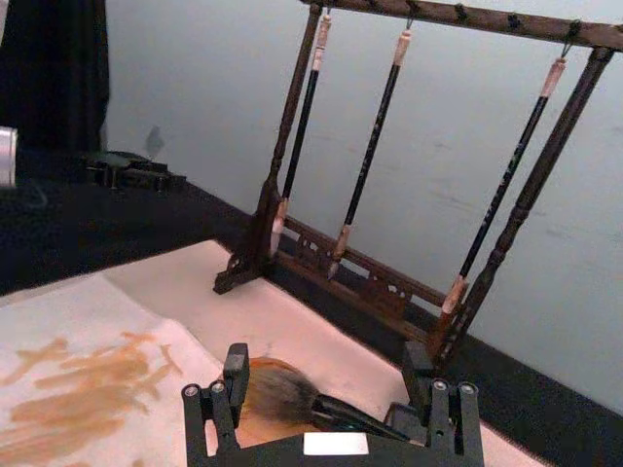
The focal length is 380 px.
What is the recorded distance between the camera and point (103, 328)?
14.32 inches

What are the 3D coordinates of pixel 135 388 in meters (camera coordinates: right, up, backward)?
(-0.141, -0.126, -0.309)

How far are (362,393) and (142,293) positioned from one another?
0.262 meters

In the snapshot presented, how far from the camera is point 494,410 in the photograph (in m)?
0.392

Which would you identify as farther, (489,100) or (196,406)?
(489,100)

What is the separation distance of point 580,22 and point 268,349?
375 mm

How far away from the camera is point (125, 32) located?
821mm

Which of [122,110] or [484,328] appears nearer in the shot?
[484,328]

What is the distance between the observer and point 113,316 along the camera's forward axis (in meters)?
0.383

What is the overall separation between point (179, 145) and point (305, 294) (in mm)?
475

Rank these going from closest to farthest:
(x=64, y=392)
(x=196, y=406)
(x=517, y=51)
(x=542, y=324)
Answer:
(x=196, y=406), (x=64, y=392), (x=517, y=51), (x=542, y=324)

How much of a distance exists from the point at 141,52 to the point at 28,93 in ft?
0.848

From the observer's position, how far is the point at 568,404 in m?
0.424

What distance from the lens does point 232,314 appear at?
17.14 inches

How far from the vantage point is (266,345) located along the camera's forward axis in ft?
1.311

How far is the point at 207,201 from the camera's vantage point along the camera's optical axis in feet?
2.357

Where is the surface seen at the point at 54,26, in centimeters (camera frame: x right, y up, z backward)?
(-53.6, 43.6, -79.8)

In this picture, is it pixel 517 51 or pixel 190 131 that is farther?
pixel 190 131

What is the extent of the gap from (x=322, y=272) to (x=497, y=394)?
23.2cm

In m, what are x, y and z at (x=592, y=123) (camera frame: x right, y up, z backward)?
(0.296, 0.116, -0.397)

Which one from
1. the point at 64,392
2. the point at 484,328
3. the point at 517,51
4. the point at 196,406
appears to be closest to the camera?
the point at 196,406

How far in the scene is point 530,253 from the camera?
45.6cm

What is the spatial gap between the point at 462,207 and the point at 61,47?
88.2 cm
